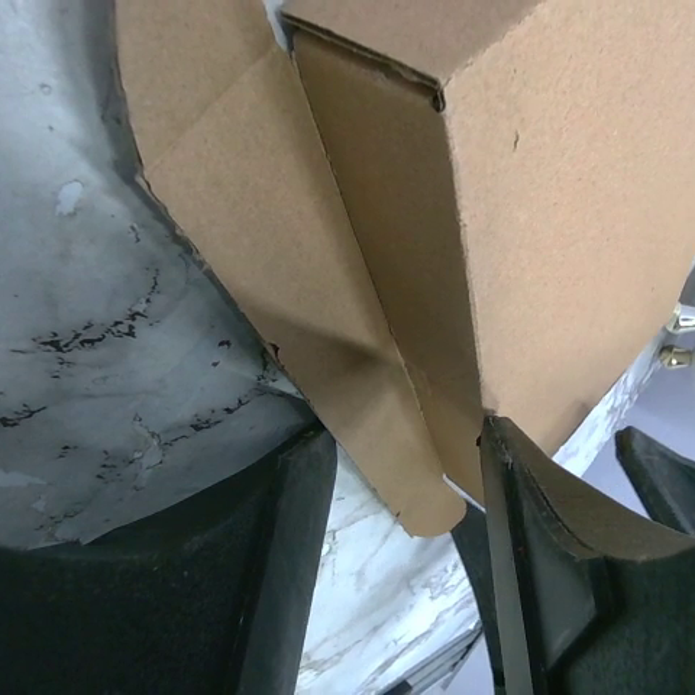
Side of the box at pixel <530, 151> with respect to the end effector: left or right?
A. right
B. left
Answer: A.
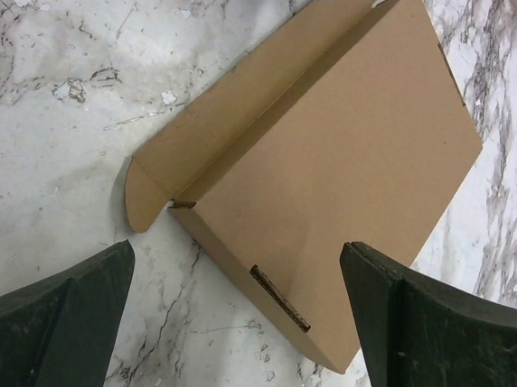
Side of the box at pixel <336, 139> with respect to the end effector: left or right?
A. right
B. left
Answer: A.
